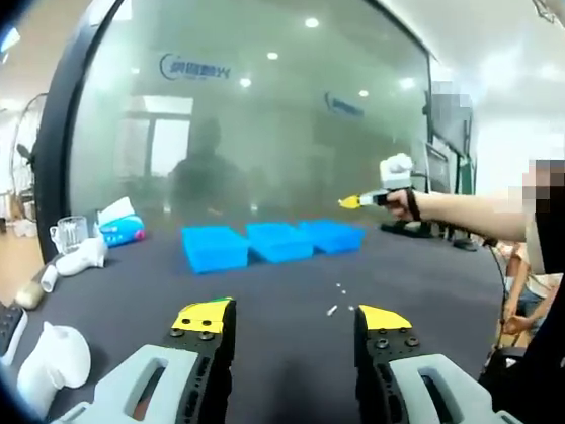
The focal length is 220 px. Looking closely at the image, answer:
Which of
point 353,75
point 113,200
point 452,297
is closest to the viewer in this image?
point 452,297

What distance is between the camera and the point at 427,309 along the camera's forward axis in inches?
9.89

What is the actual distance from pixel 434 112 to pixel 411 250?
21.57 inches

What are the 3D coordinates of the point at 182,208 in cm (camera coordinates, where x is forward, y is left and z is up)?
(61.2, 30.8, 1.0)

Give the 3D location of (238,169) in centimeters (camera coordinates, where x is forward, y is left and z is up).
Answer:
(67.7, 14.3, 13.7)

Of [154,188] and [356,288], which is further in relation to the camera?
[154,188]

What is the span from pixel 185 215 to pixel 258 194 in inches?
9.96

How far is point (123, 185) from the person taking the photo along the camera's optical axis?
0.507 meters

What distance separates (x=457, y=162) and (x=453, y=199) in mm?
1316

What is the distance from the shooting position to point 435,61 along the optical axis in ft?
2.066

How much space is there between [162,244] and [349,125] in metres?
0.853

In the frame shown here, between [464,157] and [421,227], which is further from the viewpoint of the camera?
[464,157]

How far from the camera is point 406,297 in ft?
0.977

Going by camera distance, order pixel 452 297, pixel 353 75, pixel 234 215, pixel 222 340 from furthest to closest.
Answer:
1. pixel 353 75
2. pixel 234 215
3. pixel 452 297
4. pixel 222 340

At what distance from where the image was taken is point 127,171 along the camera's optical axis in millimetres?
506

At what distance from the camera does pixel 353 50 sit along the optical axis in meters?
0.807

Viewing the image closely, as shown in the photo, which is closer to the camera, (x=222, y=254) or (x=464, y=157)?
(x=222, y=254)

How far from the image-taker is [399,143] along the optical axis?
1062 millimetres

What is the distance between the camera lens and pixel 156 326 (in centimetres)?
20.2

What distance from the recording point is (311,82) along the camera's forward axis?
740 millimetres

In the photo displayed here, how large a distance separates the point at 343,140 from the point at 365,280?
0.667 meters

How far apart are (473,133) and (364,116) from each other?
97.8 centimetres

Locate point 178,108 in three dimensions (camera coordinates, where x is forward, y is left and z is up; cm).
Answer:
(54.6, 32.1, 31.3)
